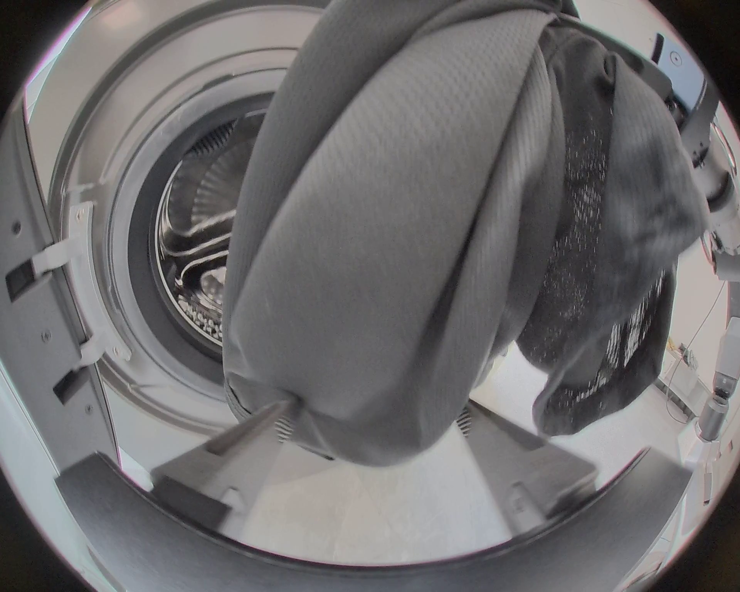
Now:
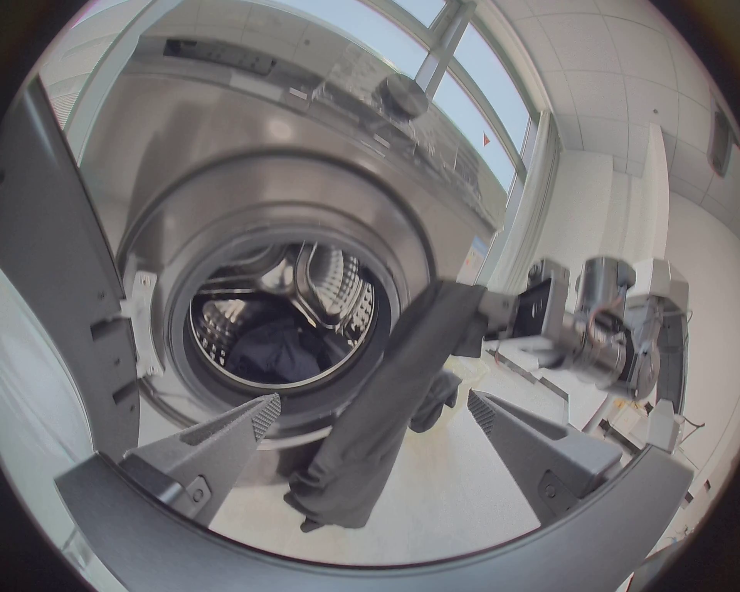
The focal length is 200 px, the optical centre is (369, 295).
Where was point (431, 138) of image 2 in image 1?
out of view
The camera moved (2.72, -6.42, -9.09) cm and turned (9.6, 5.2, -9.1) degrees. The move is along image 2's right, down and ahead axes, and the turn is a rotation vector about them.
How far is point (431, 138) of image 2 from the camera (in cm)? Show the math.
Match in image 1: out of view, so can't triangulate
Estimated depth ≈ 19.9 cm
